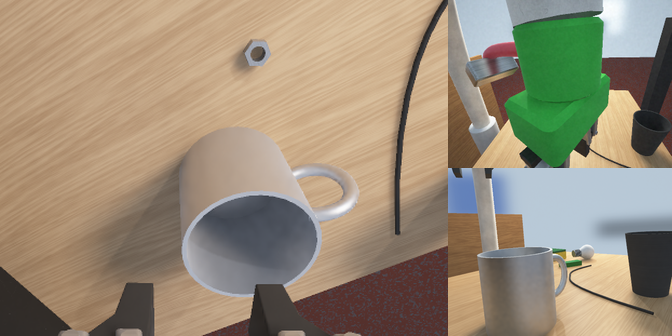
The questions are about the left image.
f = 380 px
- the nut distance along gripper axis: 19.5 centimetres
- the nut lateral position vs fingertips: right by 5.3 centimetres
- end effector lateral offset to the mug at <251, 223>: right by 5.8 centimetres
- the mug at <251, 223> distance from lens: 33.7 centimetres
